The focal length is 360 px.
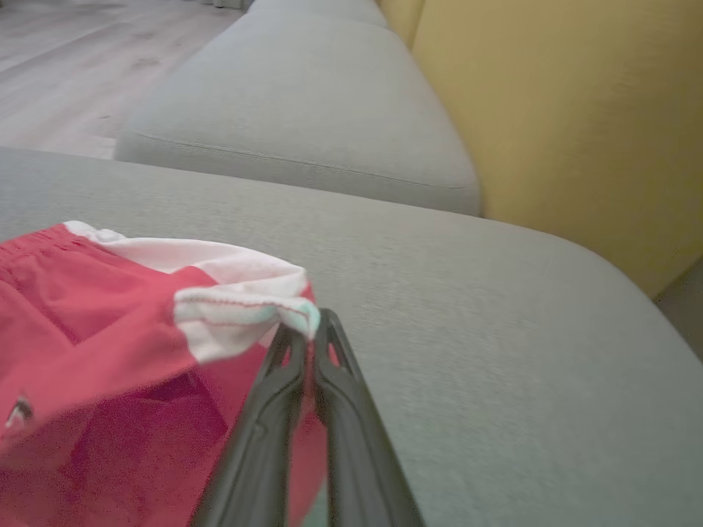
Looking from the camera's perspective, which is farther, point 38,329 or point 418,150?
point 418,150

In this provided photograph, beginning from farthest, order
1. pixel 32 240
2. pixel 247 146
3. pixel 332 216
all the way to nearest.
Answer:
pixel 247 146
pixel 332 216
pixel 32 240

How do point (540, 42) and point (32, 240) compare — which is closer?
point (32, 240)

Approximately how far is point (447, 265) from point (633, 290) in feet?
0.715

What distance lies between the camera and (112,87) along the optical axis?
1378 millimetres

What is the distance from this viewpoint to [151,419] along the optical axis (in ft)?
0.473

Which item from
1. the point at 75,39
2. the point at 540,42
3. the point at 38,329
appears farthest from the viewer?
the point at 75,39

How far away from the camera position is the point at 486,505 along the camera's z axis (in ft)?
0.583

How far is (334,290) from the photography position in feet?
0.845

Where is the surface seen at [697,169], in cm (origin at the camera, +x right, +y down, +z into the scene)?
(41.2, -11.2, 47.3)

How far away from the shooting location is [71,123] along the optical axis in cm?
111.3

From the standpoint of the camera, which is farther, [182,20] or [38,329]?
[182,20]

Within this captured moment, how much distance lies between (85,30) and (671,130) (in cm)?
262.1

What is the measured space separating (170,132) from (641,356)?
0.573 meters

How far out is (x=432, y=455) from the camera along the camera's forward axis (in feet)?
0.617

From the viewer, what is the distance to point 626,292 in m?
0.384

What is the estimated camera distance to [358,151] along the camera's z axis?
1.740ft

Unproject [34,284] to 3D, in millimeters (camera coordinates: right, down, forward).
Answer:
(-154, 9, 156)

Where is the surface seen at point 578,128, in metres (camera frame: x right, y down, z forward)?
(0.272, -0.162, 0.478)

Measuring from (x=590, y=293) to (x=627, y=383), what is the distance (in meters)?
0.103

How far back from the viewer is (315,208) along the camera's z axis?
346mm

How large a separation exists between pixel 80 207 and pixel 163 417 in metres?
0.208

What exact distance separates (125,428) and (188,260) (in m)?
0.095
